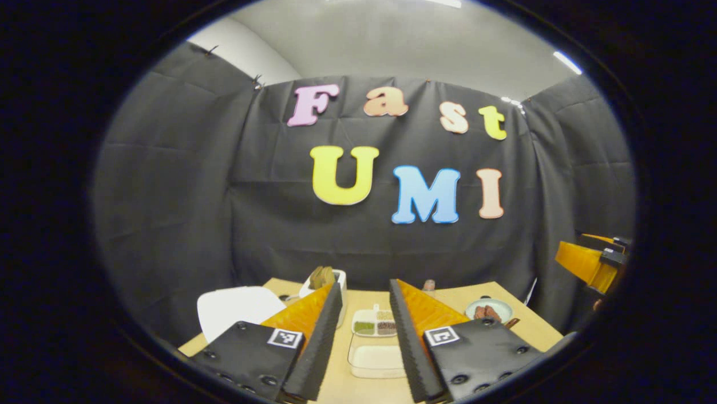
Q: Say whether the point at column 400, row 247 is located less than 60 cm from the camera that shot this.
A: no
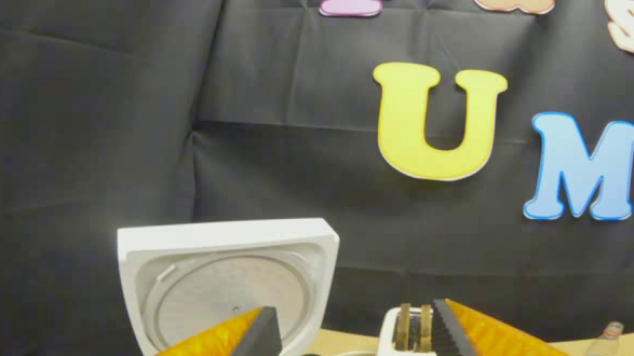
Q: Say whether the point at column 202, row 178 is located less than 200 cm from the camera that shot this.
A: yes
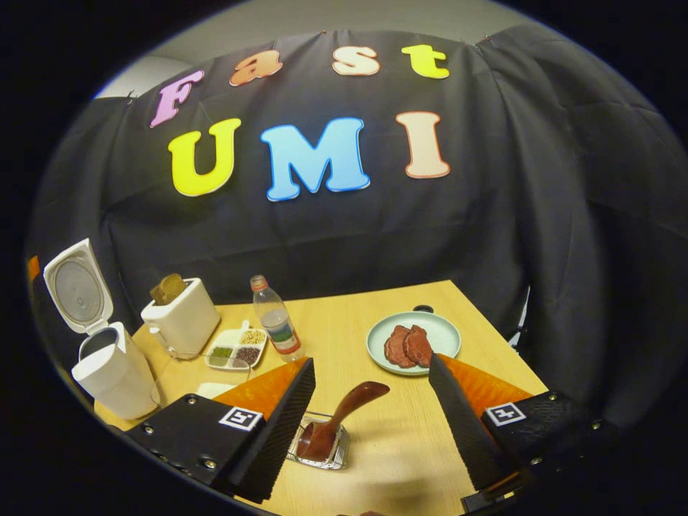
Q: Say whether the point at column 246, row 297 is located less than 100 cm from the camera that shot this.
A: yes
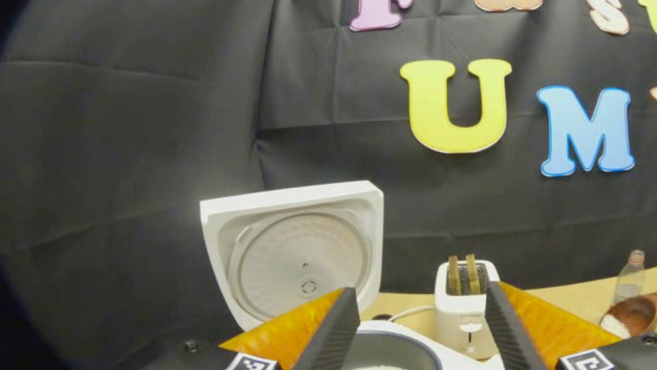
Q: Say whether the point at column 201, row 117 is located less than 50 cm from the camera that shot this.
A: no
